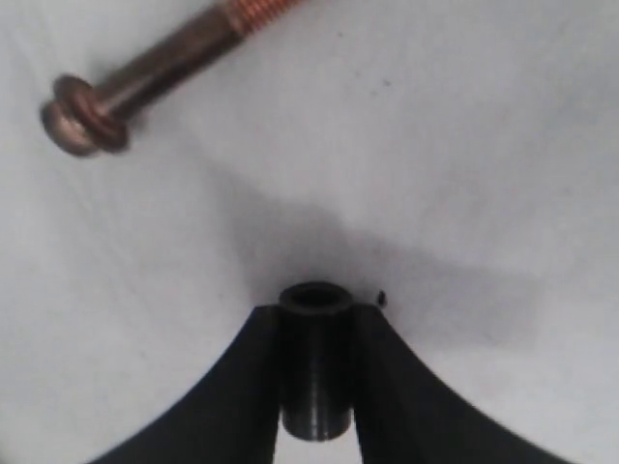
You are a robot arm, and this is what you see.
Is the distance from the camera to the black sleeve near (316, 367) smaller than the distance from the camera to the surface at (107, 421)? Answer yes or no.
Yes

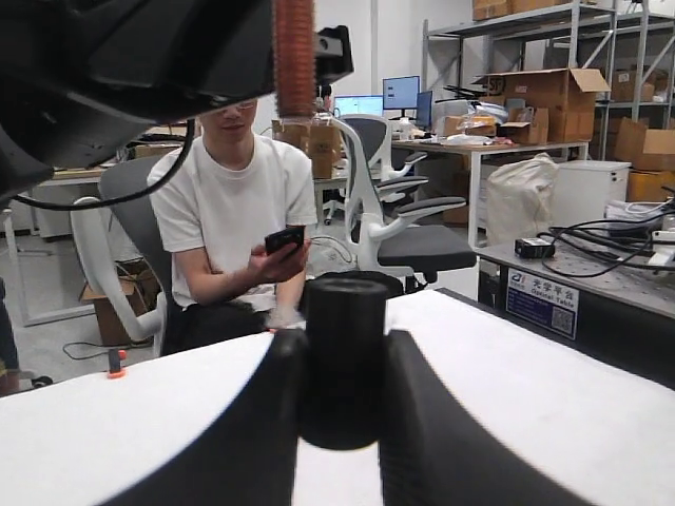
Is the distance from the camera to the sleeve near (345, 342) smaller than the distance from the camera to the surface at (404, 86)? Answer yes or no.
Yes

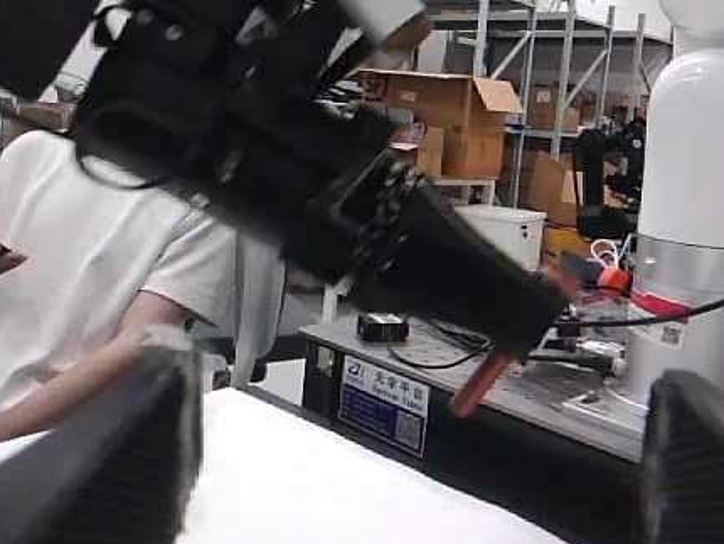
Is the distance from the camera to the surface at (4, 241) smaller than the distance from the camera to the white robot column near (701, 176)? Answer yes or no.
No

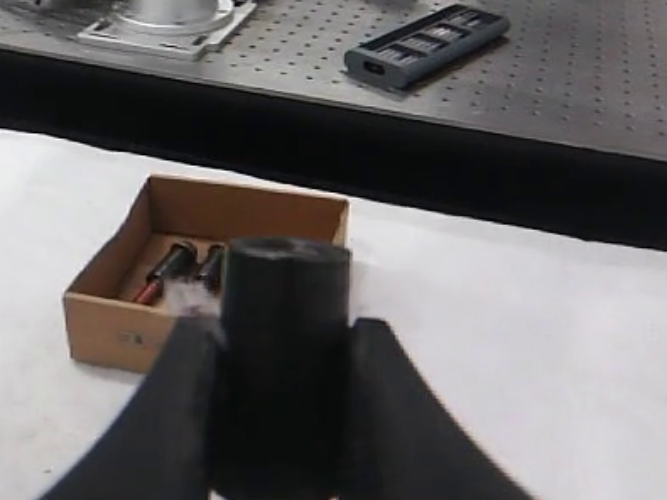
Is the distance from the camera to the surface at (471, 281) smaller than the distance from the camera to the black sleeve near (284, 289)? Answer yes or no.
No

